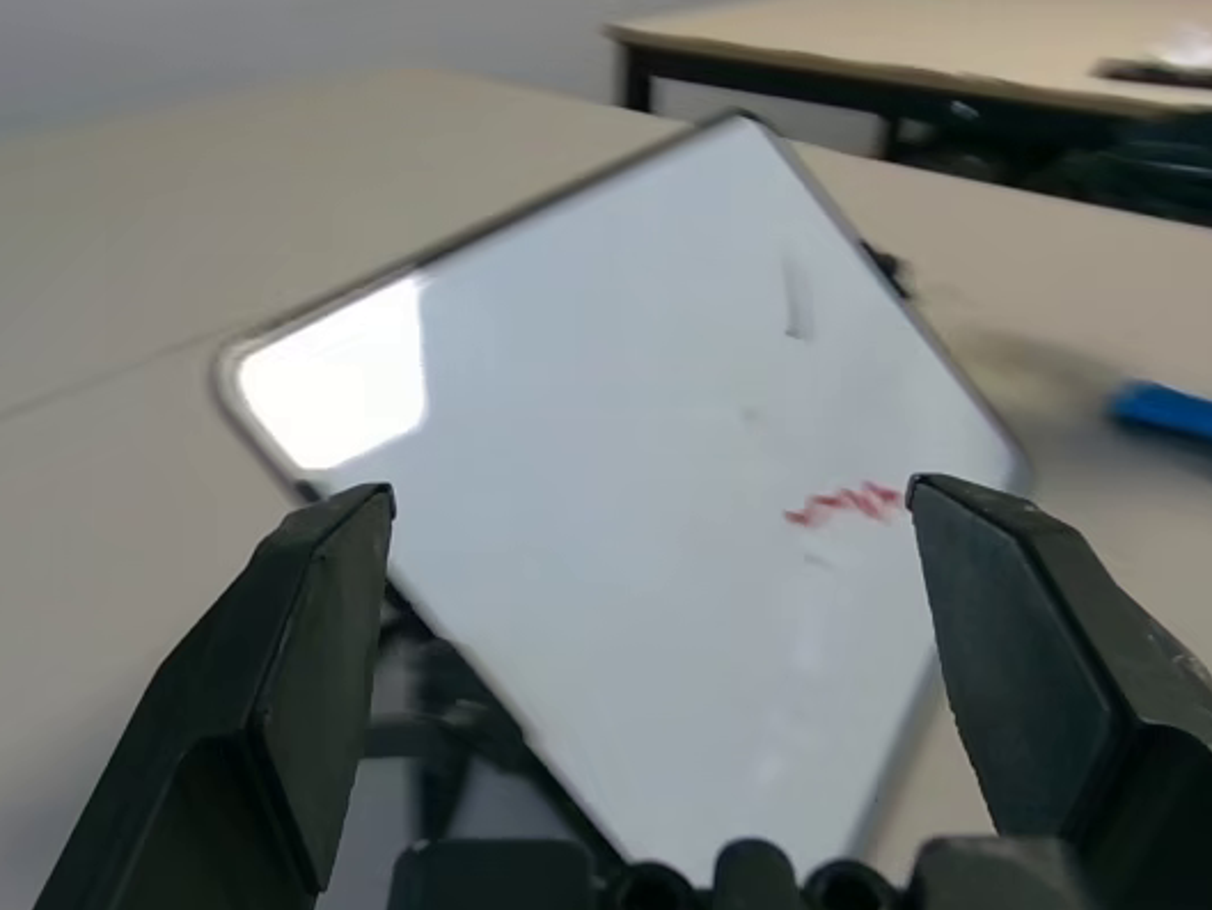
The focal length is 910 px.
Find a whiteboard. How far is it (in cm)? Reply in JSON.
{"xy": [654, 404], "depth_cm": 28.0}
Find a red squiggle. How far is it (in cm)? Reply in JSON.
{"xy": [876, 500], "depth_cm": 32.5}
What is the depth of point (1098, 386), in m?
0.465
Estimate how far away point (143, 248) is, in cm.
59.7
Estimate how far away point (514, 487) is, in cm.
23.5
